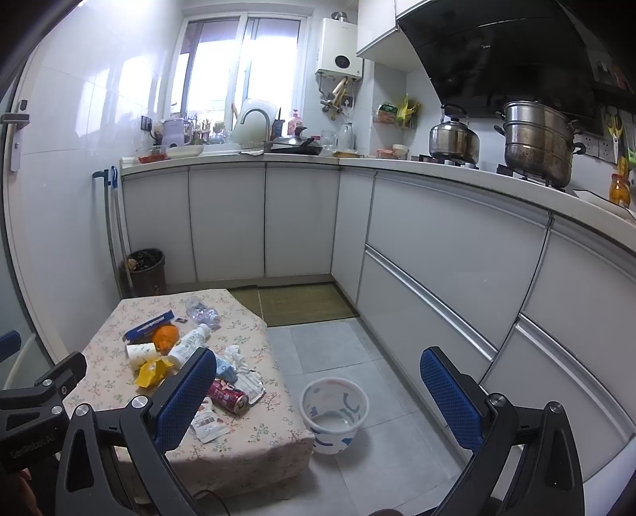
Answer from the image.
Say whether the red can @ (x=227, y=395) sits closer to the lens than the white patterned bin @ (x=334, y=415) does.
Yes.
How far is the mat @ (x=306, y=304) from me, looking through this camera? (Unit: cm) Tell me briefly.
The depth of the mat @ (x=306, y=304) is 130.9 cm.
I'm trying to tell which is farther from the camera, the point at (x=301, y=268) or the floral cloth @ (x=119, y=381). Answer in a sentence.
Ranking the point at (x=301, y=268) and the floral cloth @ (x=119, y=381) by depth, the farther comes out as the point at (x=301, y=268).
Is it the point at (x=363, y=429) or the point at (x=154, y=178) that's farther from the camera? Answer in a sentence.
Out of the point at (x=363, y=429) and the point at (x=154, y=178), the one further from the camera is the point at (x=154, y=178).
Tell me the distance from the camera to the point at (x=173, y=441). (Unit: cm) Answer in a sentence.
The distance between the lens and the point at (x=173, y=441) is 6.4 cm.
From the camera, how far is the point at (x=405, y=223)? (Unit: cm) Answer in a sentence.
In this image, the depth of the point at (x=405, y=223) is roughly 75.0 cm.
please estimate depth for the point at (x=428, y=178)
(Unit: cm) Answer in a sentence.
The camera sees the point at (x=428, y=178) at a depth of 61.5 cm.
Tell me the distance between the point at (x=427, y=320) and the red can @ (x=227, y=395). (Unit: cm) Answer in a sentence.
The point at (x=427, y=320) and the red can @ (x=227, y=395) sit about 57.7 cm from each other.
